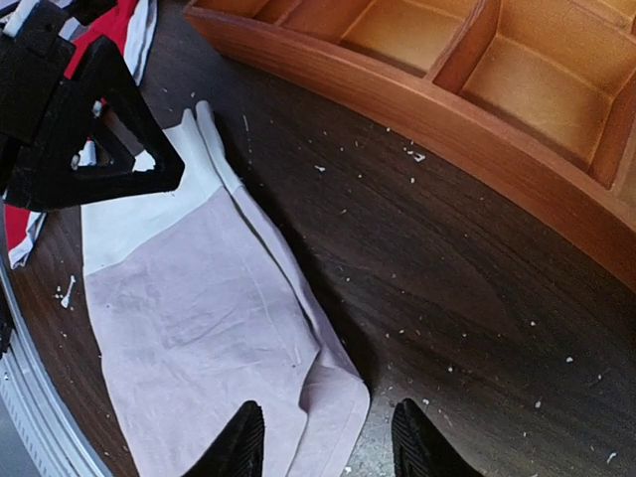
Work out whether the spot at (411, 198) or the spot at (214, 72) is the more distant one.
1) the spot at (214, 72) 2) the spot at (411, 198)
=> 1) the spot at (214, 72)
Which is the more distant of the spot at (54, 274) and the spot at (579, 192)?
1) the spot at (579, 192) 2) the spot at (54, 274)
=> 2) the spot at (54, 274)
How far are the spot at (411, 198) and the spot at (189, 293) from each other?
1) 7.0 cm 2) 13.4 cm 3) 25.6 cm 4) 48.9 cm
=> 2) 13.4 cm
